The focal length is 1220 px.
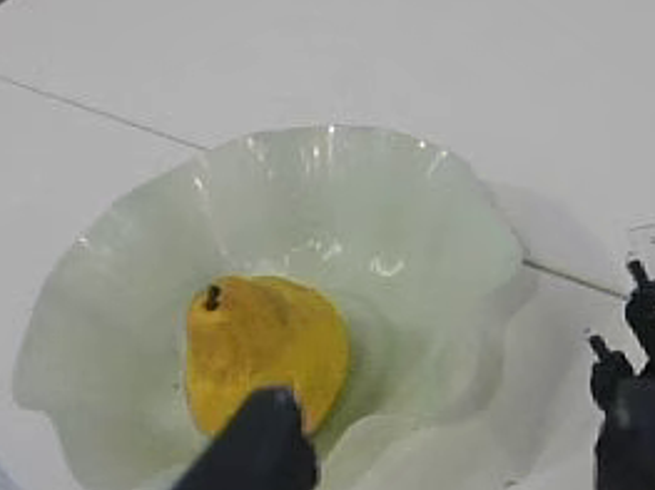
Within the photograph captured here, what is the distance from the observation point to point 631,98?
651 millimetres

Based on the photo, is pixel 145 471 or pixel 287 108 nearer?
pixel 145 471

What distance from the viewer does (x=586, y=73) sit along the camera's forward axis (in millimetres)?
678

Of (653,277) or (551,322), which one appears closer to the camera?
(653,277)

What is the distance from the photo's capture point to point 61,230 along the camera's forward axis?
70.2cm

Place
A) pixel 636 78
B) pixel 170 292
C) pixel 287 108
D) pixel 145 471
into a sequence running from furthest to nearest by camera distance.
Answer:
pixel 287 108 > pixel 636 78 > pixel 170 292 > pixel 145 471

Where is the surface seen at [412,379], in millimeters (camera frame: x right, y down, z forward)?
(38, 60, 549)

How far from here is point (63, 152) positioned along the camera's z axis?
0.757 metres

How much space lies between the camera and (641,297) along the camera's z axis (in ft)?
1.258

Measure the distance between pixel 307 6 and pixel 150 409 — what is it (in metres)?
0.342

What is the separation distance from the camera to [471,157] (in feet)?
2.139

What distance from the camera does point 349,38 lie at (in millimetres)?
767

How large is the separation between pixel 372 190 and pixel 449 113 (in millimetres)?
110

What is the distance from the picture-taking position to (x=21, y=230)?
71.2cm

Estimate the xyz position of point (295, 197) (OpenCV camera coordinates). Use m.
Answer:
(-0.016, -0.024, 0.615)

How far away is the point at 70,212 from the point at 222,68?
0.141 meters

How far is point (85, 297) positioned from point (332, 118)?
0.196 meters

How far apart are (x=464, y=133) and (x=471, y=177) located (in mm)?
113

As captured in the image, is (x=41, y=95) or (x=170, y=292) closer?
(x=170, y=292)

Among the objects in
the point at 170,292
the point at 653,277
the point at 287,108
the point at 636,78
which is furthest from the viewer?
the point at 287,108

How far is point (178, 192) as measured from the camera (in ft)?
2.023

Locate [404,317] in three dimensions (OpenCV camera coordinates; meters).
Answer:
(0.036, 0.034, 0.577)

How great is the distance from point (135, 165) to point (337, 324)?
0.782 feet
